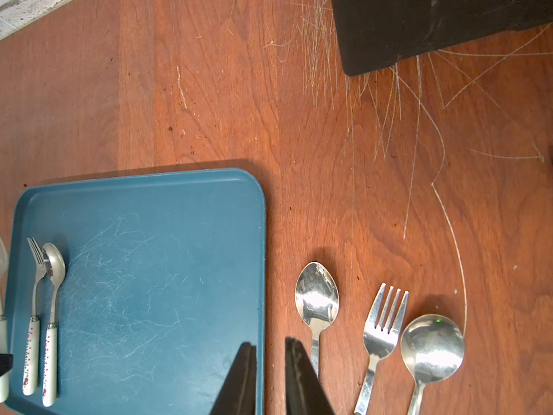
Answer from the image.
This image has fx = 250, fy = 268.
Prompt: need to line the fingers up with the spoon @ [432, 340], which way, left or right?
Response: Right.

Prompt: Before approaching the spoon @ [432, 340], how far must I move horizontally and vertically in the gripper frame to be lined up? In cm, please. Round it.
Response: 10 cm to the right / 5 cm down.

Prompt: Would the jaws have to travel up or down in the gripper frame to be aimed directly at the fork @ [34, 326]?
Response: Down.

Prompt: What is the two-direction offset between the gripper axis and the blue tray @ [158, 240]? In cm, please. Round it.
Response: 13 cm to the left / 5 cm down.

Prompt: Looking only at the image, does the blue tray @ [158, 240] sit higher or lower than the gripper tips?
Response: Higher.

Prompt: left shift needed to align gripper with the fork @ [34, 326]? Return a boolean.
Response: True

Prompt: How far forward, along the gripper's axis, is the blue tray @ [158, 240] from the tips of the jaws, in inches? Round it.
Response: Approximately 6 in.

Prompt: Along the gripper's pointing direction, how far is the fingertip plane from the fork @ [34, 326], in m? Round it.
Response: Approximately 0.16 m.

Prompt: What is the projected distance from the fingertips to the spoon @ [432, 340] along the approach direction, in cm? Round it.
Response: Approximately 5 cm.

